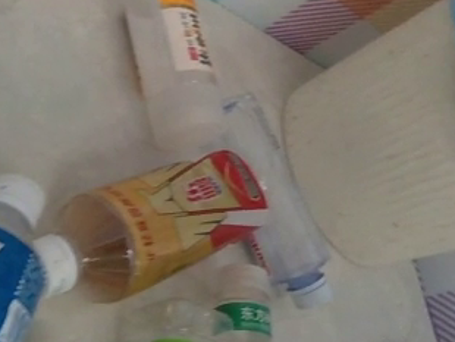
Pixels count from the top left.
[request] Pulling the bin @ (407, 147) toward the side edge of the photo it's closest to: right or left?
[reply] Right
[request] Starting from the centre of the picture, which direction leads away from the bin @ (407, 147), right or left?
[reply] Left
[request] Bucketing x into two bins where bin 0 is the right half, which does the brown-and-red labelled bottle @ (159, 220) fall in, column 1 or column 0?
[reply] Column 1
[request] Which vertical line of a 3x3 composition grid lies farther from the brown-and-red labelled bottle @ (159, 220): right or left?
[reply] Right
